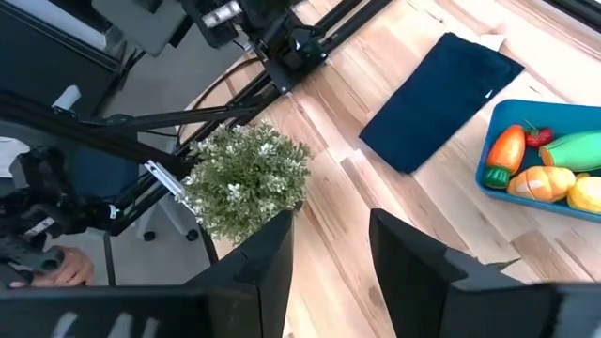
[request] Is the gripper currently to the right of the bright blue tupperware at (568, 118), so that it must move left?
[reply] No
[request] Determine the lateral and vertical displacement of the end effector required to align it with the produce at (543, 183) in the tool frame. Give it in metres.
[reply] Move 0.273 m right and 0.087 m down.
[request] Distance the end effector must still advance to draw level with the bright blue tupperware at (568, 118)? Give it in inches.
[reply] I'd say 11.1 in.
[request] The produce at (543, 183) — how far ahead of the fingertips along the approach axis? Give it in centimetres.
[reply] Around 23.9 cm forward.
